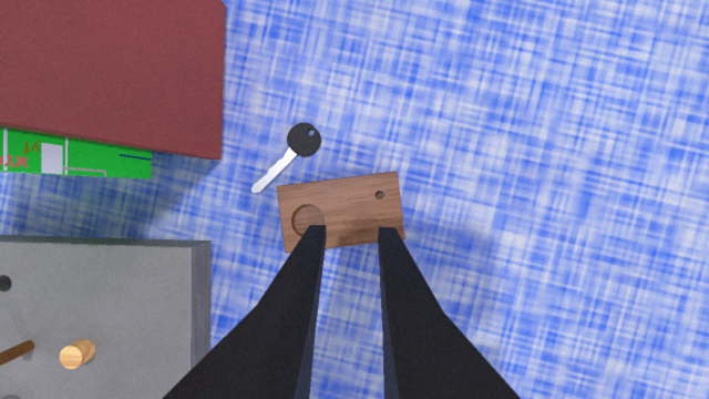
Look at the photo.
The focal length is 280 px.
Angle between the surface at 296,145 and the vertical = 88 deg
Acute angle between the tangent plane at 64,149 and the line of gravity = 0 deg
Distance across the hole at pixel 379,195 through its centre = 0.5 cm
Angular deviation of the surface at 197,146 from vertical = 12 deg
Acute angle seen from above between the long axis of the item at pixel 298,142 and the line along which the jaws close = 56 deg
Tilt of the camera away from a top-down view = 3 deg
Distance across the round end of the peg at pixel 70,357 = 1.2 cm
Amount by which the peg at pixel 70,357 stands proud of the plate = 0.7 cm
